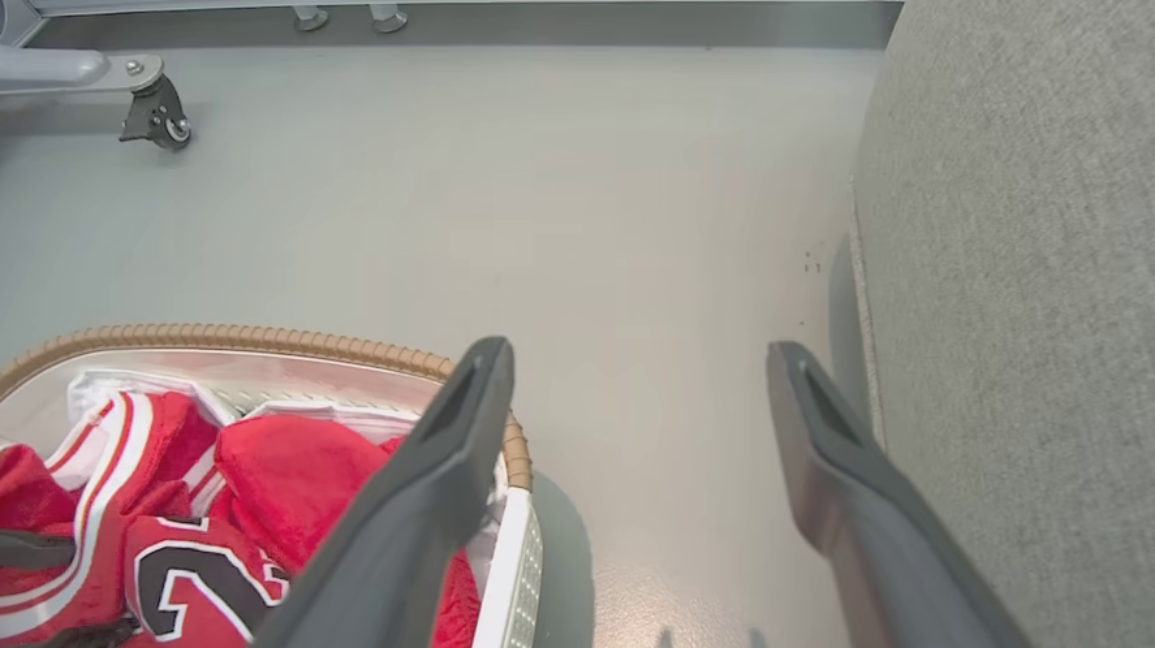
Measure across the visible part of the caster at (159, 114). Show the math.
True size ≈ 6.7 cm
Endpoints: (154, 143), (166, 77)
Size in pixels = √((166 - 154)² + (143 - 77)²) = 67 px
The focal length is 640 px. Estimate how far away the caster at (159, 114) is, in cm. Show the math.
Distance = focal length · true size / size in pixels = 640 · 6.7 / 67 = 64.0 cm
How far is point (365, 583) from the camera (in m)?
0.068
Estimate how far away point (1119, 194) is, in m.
0.148
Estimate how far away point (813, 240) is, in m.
0.524
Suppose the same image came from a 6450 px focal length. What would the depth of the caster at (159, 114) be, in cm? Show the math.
Distance = focal length · true size / size in pixels = 6450 · 6.7 / 67 = 645.0 cm
